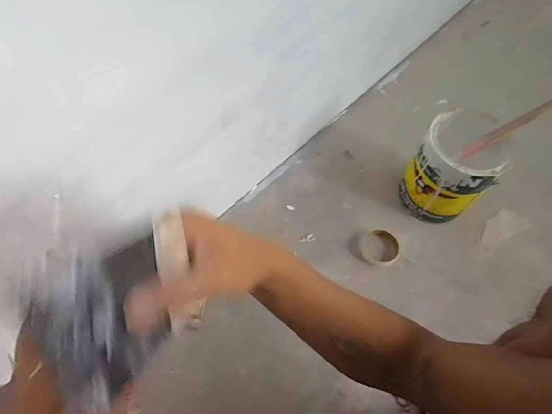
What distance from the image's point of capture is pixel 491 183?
0.68 meters

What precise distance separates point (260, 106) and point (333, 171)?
11.00 inches

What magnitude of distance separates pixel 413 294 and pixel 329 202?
0.902ft

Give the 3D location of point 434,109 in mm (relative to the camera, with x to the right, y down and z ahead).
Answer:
(460, -282, 1017)

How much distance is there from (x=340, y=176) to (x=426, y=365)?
577mm

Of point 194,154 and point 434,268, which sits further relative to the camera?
point 434,268

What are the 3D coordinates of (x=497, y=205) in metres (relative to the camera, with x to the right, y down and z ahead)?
(0.513, -0.003, 0.811)

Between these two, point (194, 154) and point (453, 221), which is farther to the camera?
point (453, 221)

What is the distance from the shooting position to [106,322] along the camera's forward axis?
194mm

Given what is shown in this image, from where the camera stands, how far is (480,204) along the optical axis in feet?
2.62

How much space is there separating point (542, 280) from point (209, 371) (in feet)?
2.32

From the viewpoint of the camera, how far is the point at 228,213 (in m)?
0.82

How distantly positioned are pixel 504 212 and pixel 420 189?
223 millimetres

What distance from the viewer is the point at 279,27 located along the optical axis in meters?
0.60

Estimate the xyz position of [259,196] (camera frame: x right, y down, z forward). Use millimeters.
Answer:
(-41, -26, 847)

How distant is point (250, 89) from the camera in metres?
0.67

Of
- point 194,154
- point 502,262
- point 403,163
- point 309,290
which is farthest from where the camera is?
point 403,163

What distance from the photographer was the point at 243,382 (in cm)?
65.5

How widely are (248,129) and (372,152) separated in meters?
0.36

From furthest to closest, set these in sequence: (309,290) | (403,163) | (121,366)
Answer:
(403,163) → (309,290) → (121,366)

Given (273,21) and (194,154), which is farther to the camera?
(194,154)

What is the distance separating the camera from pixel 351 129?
93.9 centimetres

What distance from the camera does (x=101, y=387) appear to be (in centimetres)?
19.9
